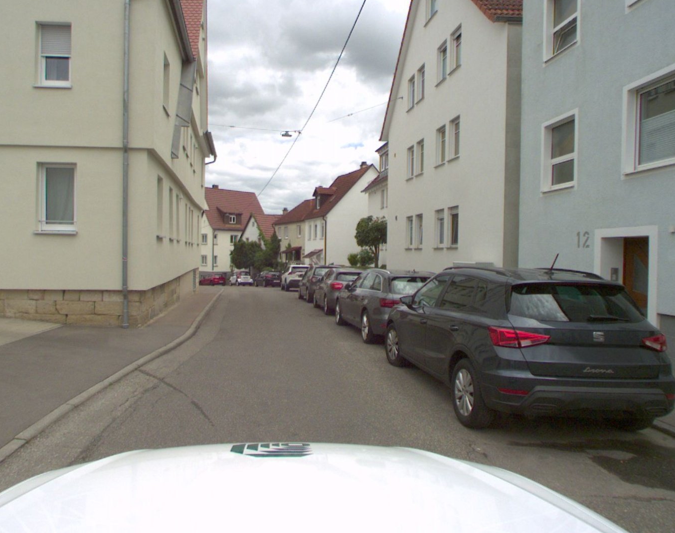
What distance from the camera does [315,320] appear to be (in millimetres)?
12813

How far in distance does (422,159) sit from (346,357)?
13043mm

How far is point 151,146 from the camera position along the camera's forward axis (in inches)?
384

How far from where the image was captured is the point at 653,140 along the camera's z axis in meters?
8.62

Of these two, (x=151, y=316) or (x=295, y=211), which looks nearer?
(x=151, y=316)

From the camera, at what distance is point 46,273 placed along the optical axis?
939cm

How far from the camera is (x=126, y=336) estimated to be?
8791 millimetres

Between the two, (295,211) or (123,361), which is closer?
(123,361)

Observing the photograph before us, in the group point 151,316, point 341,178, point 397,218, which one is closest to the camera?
point 151,316

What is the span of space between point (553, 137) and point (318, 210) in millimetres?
33452

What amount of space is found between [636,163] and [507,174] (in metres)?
4.09

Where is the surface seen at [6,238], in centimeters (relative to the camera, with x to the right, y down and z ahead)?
(-690, -57, 920)

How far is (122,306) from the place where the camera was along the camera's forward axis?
9914 mm

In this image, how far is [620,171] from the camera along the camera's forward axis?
906 centimetres

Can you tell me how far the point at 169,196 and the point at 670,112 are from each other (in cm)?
1073

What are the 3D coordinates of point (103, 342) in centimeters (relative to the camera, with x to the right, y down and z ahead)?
(-416, 133, 810)

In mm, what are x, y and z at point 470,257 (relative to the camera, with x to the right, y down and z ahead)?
(3692, -270, 14751)

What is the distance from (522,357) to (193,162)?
55.2ft

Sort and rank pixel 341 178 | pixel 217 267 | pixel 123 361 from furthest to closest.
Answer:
pixel 217 267 > pixel 341 178 > pixel 123 361

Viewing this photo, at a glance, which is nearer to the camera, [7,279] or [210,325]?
[7,279]

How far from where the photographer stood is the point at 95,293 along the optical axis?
32.1 ft

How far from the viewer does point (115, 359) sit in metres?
6.91

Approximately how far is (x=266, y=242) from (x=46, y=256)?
45.7 meters
